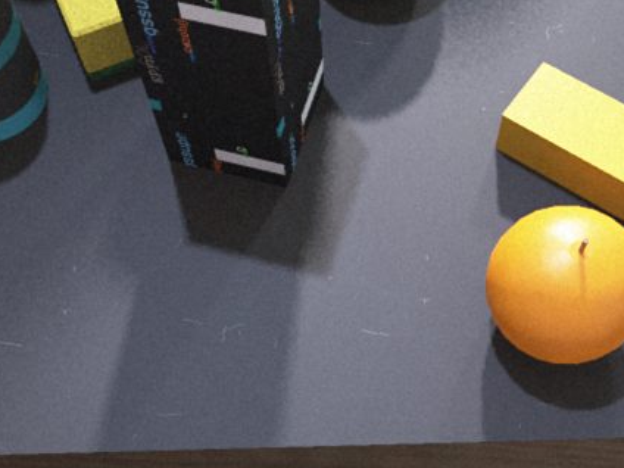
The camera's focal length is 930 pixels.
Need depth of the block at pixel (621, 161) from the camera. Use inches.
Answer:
18.3
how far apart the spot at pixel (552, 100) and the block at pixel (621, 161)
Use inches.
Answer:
1.9
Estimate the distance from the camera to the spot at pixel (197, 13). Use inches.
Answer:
15.6
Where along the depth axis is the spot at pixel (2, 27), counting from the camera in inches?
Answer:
18.8
